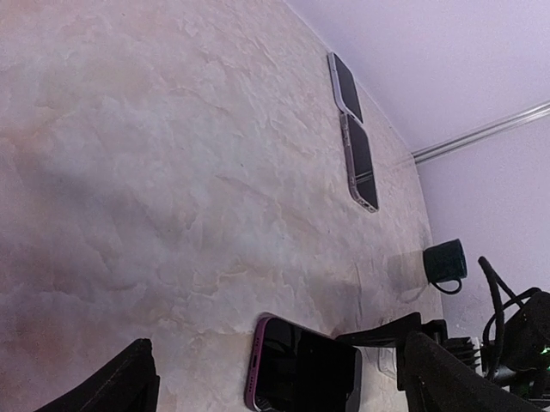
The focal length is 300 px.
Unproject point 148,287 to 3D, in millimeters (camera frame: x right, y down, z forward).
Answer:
(-69, 44, 151)

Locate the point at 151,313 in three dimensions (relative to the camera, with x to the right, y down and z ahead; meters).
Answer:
(-0.067, 0.058, 0.147)

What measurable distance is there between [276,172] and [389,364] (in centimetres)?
29.0

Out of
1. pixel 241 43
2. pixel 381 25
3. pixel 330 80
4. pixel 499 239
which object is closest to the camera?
pixel 241 43

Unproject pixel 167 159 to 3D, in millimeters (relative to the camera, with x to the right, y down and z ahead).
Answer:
(-70, -31, 186)

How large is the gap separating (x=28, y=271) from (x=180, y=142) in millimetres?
128

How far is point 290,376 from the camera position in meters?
0.202

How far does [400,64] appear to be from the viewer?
60.4 cm

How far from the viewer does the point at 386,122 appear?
2.306ft

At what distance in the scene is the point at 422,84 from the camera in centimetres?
64.9

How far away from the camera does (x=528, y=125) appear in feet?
2.234

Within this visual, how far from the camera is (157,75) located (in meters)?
0.197

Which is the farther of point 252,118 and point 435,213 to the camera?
point 435,213

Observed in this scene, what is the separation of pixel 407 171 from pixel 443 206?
0.209 meters

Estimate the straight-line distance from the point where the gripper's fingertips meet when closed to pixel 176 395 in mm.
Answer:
90

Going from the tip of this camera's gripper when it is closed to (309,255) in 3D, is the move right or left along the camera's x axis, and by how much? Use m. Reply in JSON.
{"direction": "right", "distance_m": 0.030}

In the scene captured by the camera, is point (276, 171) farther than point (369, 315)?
No

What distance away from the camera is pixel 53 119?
12.9 centimetres

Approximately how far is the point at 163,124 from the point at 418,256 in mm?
558

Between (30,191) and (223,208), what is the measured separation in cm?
12.8

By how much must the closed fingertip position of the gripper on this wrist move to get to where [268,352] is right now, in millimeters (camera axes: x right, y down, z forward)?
(-6, 50, 100)

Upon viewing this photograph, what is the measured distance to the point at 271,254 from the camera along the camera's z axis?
0.775ft

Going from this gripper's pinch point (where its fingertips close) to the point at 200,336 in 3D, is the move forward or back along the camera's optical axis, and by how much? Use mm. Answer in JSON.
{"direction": "forward", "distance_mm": 71}

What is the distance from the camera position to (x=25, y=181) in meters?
0.112

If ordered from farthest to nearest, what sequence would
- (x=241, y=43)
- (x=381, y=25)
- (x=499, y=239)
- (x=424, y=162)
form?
(x=424, y=162) > (x=499, y=239) > (x=381, y=25) > (x=241, y=43)

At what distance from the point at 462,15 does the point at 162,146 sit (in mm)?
646

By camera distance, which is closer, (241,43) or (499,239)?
(241,43)
